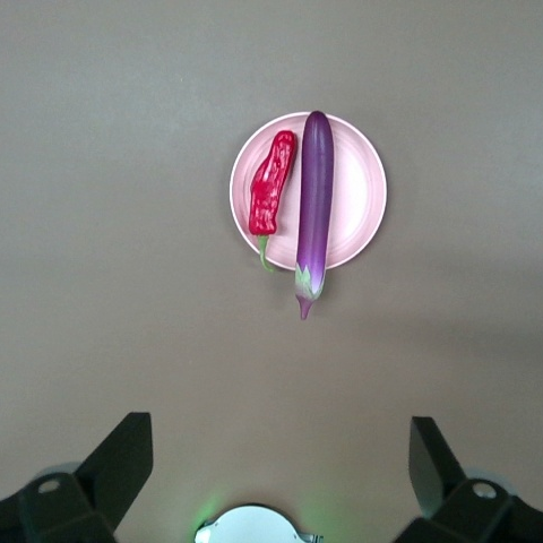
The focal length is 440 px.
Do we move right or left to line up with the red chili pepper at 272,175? Left.
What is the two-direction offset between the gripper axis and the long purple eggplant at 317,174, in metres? 0.020 m to the right / 0.151 m up.
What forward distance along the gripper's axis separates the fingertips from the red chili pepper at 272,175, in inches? 15.5 in.
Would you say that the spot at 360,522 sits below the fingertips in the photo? Yes.
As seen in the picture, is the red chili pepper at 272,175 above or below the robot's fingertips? Above.
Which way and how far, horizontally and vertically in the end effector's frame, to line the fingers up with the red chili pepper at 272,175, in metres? 0.036 m to the left / 0.153 m up.
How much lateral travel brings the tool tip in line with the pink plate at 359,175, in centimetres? 7.3 cm to the right.
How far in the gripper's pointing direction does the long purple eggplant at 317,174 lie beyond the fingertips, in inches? 14.7 in.
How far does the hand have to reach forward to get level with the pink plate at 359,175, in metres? 0.410 m.
